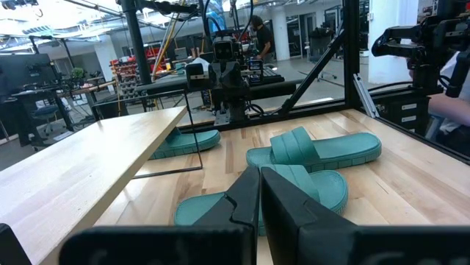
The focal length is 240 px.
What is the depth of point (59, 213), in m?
0.205
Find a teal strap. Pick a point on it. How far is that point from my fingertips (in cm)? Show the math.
Where the fingertips would meet: at (259, 177), depth ≈ 11.0 cm
Teal strap: at (294, 151), depth ≈ 48.3 cm
Forward = object depth - fingertip depth = 48.3 - 11.0 = 37.3 cm
Right of the fingertips ≈ 10.7 cm
Down from the fingertips ≈ 1.3 cm
Total distance = √(forward² + right² + down²) = √(37.3² + 10.7² + 1.3²) = 38.8 cm
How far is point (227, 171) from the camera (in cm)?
59.6
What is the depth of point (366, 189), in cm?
43.6
